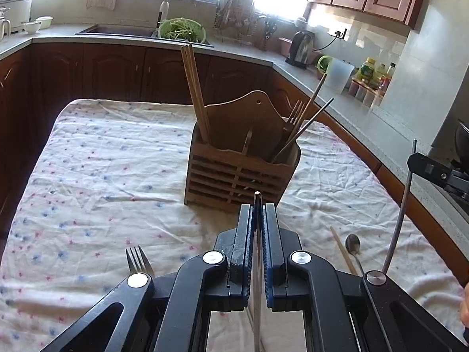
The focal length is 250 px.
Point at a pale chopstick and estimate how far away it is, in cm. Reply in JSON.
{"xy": [344, 252], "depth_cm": 37.4}
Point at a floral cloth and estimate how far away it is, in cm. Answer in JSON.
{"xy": [104, 189], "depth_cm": 33.7}
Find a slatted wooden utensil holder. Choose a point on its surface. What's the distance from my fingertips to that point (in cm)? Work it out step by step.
Where the fingertips would meet: pixel (253, 212), depth ≈ 13.1 cm
Slatted wooden utensil holder: pixel (223, 179), depth ≈ 35.0 cm
Forward = object depth - fingertip depth = 35.0 - 13.1 = 21.9 cm
Right of the fingertips ≈ -4.4 cm
Down from the fingertips ≈ 0.9 cm
Total distance = √(forward² + right² + down²) = √(21.9² + (-4.4)² + 0.9²) = 22.4 cm
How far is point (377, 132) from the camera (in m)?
0.845
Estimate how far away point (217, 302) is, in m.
0.062
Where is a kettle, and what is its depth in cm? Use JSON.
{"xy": [300, 52], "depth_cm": 146.2}
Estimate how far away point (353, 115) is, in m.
0.916
